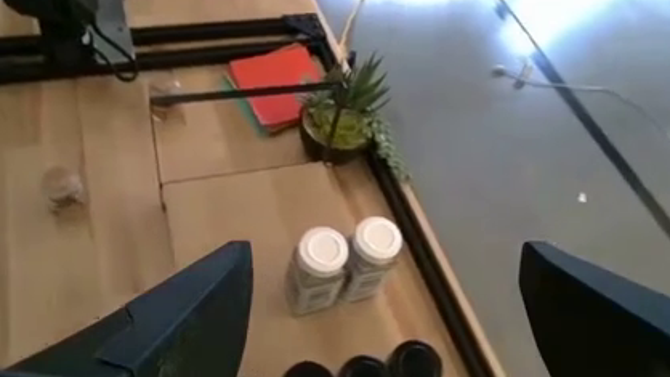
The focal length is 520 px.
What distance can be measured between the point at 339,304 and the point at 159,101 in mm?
367

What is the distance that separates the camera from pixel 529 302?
0.101 meters

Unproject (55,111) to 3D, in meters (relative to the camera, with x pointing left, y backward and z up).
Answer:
(0.369, -0.682, 0.102)

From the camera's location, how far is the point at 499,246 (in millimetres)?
1695

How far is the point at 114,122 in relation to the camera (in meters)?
0.691

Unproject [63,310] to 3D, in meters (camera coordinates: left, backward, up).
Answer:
(0.282, -0.541, -0.126)

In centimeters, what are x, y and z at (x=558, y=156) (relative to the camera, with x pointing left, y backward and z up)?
(-87.0, -200.0, 12.5)

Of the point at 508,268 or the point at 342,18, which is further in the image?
the point at 342,18

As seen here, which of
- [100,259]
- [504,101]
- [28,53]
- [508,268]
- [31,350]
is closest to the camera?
[31,350]

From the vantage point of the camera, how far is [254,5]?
87.2 centimetres

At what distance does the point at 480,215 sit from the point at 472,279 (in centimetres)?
25.5

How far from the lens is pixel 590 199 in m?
1.900

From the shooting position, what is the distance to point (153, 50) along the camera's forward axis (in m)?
0.769

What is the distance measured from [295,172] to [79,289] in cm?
27.3

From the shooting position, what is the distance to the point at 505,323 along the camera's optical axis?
1.536 m

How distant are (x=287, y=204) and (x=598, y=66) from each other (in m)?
2.289

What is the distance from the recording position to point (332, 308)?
1.813ft

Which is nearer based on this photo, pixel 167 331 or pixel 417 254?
pixel 167 331

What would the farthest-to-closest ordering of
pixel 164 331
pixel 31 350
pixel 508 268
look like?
pixel 508 268
pixel 31 350
pixel 164 331

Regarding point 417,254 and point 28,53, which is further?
point 28,53

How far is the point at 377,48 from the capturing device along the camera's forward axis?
2.181 meters

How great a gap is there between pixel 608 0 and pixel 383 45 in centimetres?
147.8

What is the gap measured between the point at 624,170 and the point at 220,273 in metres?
2.256
